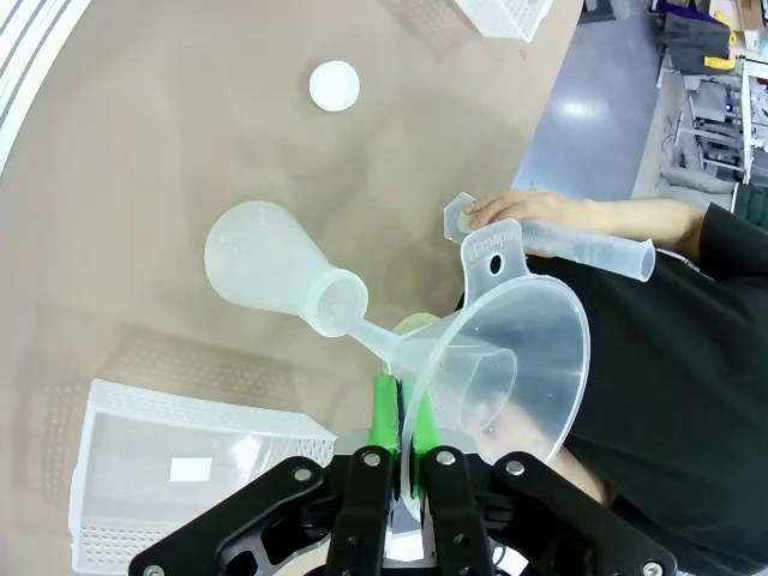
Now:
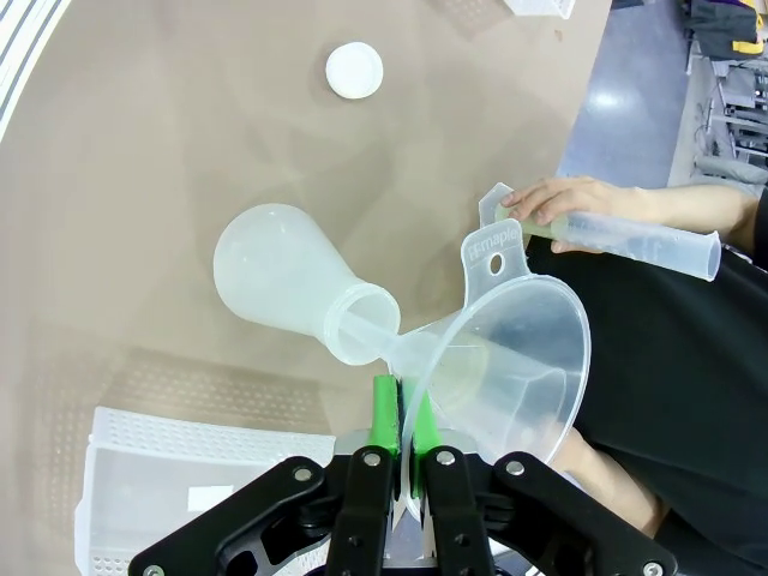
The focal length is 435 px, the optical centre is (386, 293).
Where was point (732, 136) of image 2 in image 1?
[700, 148]
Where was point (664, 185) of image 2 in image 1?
[627, 195]
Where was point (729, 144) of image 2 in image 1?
[696, 156]
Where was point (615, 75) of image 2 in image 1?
[584, 86]
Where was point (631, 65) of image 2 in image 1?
[601, 77]
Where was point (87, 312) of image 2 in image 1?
[90, 292]
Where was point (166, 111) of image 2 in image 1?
[170, 115]
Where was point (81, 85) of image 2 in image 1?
[95, 88]
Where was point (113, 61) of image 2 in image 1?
[125, 68]
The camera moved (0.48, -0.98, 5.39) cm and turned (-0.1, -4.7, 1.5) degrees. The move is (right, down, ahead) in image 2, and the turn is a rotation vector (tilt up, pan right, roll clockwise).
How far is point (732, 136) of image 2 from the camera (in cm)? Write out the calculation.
Same point in image 1: (700, 148)
Lens distortion: too large to triangulate
Estimated depth ~ 408.1 cm
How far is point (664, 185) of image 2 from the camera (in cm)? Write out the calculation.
Same point in image 1: (627, 195)
Lens distortion: too large to triangulate
Estimated depth ~ 293.5 cm
